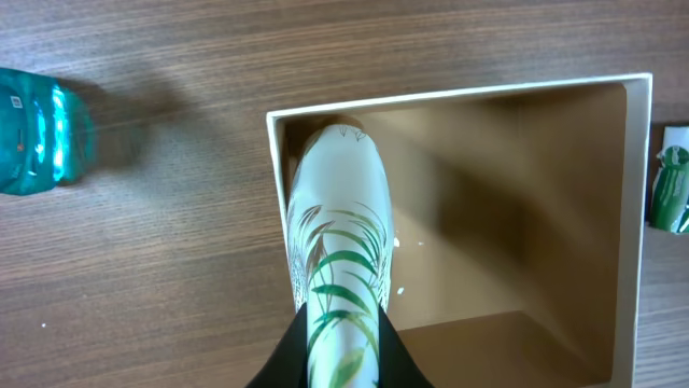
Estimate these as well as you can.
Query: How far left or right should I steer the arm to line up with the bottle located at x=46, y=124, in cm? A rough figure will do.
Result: It's 18 centimetres left.
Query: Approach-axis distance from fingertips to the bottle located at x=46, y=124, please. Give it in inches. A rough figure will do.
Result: Approx. 5 inches.
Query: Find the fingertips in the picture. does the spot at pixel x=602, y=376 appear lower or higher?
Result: The spot at pixel x=602, y=376 is lower in the picture.
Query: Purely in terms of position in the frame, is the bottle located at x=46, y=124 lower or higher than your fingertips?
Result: In the frame, the bottle located at x=46, y=124 appears higher than the fingertips.
